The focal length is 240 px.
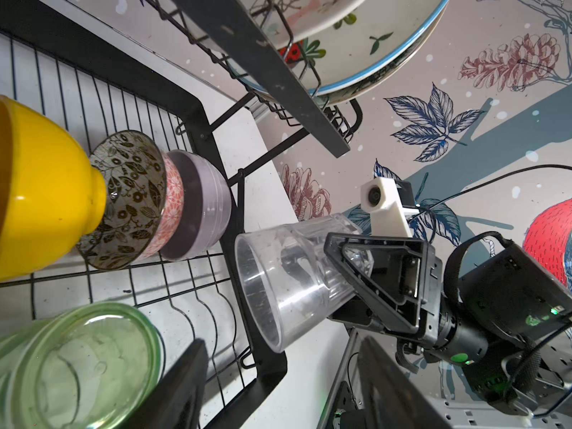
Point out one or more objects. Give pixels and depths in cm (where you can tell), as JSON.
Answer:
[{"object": "clear tumbler", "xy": [285, 282]}, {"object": "green tumbler", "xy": [51, 371], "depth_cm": 10.7}, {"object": "mint flowered plate", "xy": [368, 45], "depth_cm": 18.1}]

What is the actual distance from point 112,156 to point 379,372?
0.906 ft

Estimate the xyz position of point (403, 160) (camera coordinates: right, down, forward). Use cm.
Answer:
(31.0, -13.4, 64.2)

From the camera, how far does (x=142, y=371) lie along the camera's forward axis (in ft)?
0.453

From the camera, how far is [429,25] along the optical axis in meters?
0.171

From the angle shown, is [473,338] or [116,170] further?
[116,170]

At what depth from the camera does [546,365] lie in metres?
0.234

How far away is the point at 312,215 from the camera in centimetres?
77.2

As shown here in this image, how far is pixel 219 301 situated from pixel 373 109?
2.002ft

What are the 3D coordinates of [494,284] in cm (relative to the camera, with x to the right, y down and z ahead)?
(17.7, 5.5, 21.0)

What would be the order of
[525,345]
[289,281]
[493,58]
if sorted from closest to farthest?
1. [289,281]
2. [525,345]
3. [493,58]

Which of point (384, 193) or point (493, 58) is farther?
point (493, 58)

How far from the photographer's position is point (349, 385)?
526 millimetres

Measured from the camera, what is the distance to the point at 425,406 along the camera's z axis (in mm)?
63

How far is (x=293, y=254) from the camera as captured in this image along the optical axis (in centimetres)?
17.5

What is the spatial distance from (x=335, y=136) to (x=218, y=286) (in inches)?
9.96

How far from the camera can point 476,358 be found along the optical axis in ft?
0.761

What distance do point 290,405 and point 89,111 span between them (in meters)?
0.471
